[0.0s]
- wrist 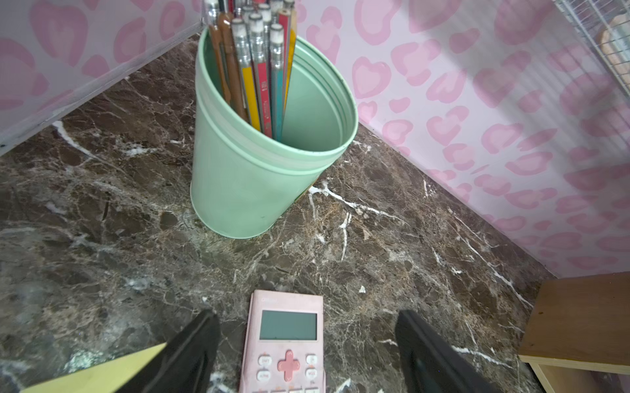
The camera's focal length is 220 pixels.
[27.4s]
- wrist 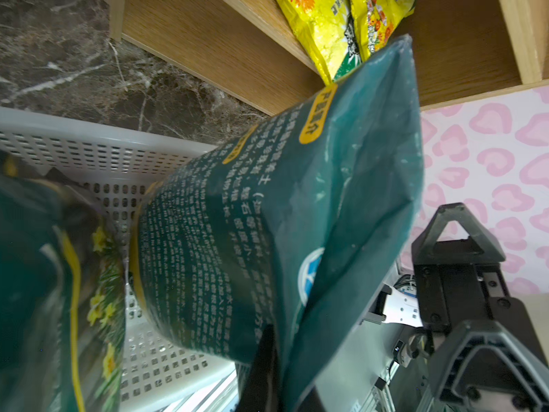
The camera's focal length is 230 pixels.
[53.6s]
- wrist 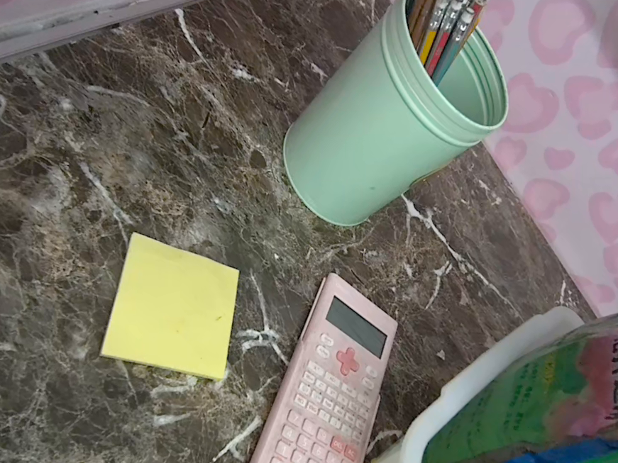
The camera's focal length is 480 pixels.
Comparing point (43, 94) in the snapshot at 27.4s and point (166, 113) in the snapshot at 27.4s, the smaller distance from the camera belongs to point (43, 94) in the snapshot at 27.4s.
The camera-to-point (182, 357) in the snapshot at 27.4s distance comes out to 27.5 cm.
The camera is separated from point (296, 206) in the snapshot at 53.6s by 41.1 cm.
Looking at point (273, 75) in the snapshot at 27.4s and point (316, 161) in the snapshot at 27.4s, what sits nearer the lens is point (316, 161) in the snapshot at 27.4s.
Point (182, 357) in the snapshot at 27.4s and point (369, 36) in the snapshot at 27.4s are 38.9 cm apart.
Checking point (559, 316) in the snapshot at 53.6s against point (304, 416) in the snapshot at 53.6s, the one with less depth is point (304, 416) in the snapshot at 53.6s.
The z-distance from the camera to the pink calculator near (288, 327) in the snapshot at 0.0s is 21.3 cm.
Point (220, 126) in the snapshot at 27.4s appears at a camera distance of 36.5 cm.
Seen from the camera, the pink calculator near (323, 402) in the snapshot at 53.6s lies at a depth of 33.5 cm.
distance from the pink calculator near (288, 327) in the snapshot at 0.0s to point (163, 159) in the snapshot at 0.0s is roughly 20.9 cm
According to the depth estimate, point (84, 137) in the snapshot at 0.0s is 21.4 cm from the camera.
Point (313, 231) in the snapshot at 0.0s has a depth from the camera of 28.8 cm.
